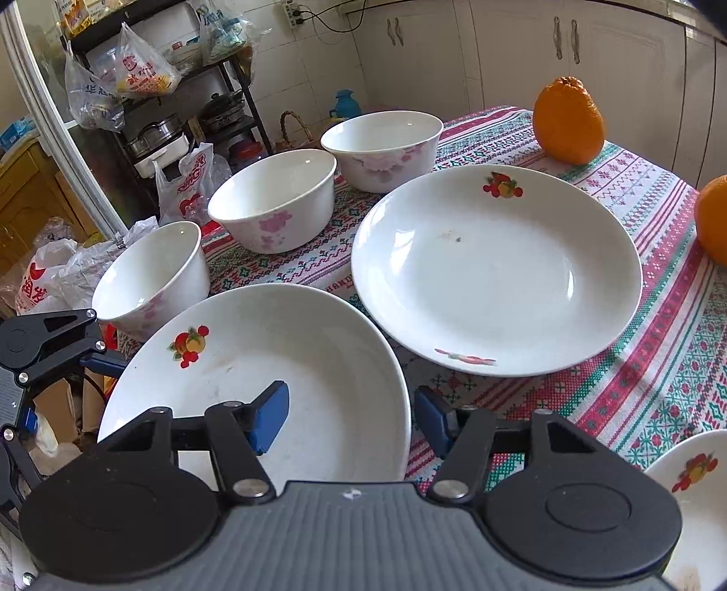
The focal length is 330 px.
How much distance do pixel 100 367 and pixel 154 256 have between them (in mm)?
126

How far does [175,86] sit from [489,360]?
4.238ft

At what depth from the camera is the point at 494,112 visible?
1.279 feet

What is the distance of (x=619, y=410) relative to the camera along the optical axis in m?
0.13

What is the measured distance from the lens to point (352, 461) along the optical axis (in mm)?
146

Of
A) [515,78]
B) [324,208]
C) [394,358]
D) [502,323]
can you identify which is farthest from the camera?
[515,78]

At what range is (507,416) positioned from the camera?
0.15 m

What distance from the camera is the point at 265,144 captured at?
4.262ft

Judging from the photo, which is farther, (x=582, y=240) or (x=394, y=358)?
(x=582, y=240)

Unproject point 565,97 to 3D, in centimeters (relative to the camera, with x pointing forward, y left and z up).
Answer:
(22.5, -20.4, 20.5)

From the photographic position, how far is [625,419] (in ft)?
0.42

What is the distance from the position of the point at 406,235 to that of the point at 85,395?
2.254ft

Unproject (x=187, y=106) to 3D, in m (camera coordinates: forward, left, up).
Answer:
(1.256, 0.782, 0.983)

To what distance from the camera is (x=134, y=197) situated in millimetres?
1180

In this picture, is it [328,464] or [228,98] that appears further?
[228,98]

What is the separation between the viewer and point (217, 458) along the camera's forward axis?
63 millimetres

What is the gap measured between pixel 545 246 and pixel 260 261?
0.741 ft

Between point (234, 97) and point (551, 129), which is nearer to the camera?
point (551, 129)

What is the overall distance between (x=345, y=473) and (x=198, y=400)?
10.6cm

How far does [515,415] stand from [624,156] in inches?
14.29

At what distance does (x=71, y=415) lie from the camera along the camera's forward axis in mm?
468

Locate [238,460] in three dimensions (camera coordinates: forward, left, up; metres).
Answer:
(0.063, 0.024, -0.031)

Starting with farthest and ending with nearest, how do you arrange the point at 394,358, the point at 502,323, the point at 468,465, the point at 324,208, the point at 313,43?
the point at 313,43 → the point at 324,208 → the point at 502,323 → the point at 394,358 → the point at 468,465
